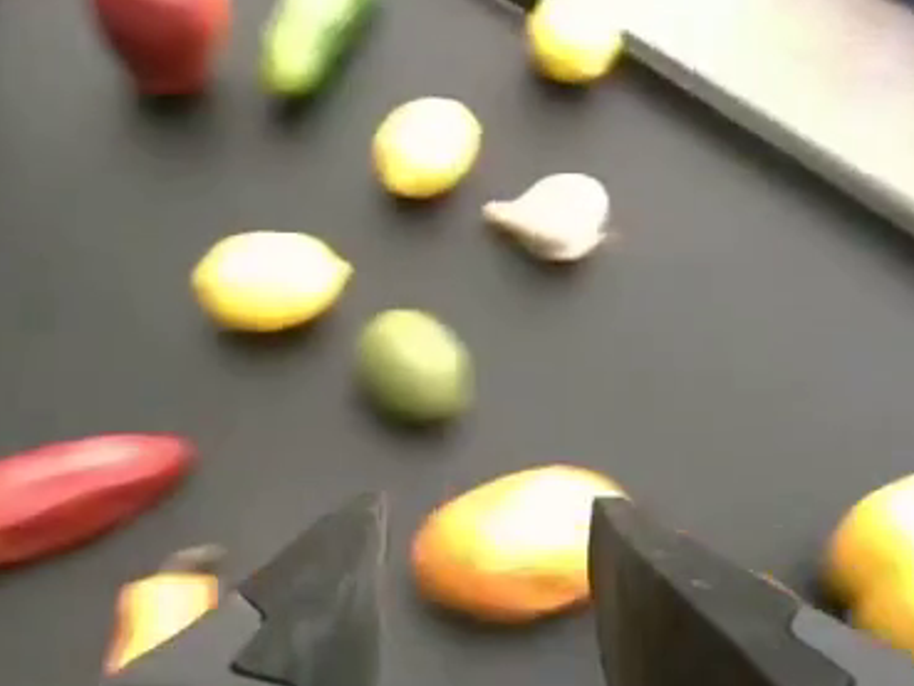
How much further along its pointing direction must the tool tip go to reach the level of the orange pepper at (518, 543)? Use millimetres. 184 mm
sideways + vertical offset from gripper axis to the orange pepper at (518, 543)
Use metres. 0.028 m right and 0.116 m down
